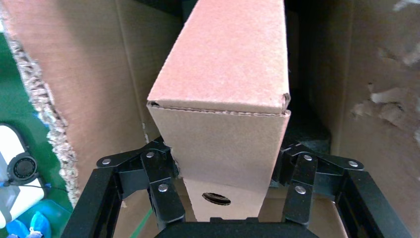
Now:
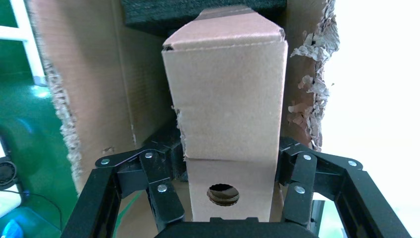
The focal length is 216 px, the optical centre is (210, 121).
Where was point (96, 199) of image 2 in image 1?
on the gripper
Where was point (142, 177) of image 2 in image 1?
on the gripper
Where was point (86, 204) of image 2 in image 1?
on the gripper
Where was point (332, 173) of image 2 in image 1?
on the gripper
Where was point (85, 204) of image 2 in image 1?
on the gripper
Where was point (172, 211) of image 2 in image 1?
on the gripper
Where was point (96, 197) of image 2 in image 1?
on the gripper
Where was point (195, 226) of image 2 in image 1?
on the gripper
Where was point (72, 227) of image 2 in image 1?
on the gripper
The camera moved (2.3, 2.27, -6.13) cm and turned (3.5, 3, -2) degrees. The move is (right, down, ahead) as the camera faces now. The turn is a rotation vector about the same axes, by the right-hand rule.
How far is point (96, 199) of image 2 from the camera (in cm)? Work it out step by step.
Same point in image 1: it moves with the camera, so can't triangulate
Depth ≈ 8.9 cm
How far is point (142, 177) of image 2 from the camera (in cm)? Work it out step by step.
Same point in image 1: it moves with the camera, so can't triangulate
Depth ≈ 12.1 cm
